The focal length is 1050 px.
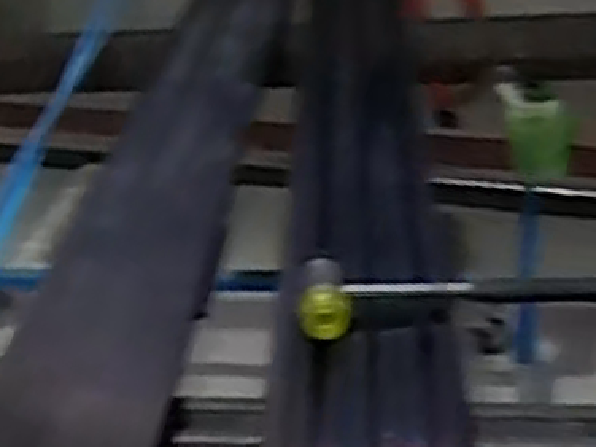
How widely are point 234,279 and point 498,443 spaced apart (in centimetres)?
135.3

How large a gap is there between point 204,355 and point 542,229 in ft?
3.419

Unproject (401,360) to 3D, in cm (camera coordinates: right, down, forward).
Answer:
(9.4, 12.5, 96.7)

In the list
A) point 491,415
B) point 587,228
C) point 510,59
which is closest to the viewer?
point 491,415

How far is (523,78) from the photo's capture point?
1891 mm

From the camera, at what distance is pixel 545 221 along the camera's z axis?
2.908 m

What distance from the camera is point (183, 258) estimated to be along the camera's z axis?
45.19 inches

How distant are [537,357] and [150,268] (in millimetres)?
1479

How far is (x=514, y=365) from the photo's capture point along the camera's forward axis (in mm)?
2402

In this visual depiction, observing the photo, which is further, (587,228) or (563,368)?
(587,228)

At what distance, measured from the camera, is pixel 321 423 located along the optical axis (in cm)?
92.1

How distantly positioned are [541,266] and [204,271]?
71.26 inches

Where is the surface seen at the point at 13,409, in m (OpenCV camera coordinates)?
(-0.245, 0.160, 0.891)

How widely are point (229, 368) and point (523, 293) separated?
1507mm

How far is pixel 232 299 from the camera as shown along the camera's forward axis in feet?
7.598

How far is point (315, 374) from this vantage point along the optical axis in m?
0.942

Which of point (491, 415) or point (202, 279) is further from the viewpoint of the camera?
point (202, 279)

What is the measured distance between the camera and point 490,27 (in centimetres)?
178.1

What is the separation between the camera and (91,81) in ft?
6.876

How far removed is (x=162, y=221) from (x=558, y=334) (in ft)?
4.700

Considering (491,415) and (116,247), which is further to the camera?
(116,247)

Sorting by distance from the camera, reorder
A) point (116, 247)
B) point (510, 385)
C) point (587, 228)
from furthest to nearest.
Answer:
point (587, 228) → point (510, 385) → point (116, 247)

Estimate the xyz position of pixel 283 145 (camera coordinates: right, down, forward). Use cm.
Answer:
(-3.7, -20.1, 270.0)
